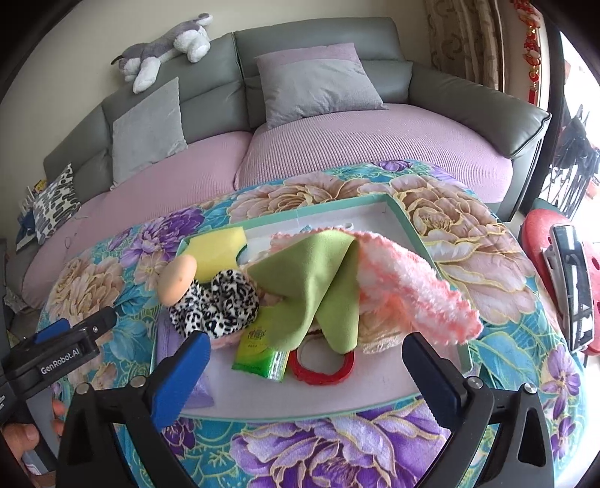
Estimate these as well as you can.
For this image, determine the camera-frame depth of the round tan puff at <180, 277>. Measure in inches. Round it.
Depth: 7 inches.

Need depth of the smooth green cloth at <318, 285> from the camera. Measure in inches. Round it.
About 6 inches.

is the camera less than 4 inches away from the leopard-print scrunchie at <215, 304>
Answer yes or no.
No.

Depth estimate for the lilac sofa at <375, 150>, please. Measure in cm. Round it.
Maybe 44 centimeters.

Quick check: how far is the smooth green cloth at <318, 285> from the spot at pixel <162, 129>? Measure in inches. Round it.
I'd say 36 inches.

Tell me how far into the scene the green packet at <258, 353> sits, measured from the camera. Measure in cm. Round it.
It's 17 centimeters away.

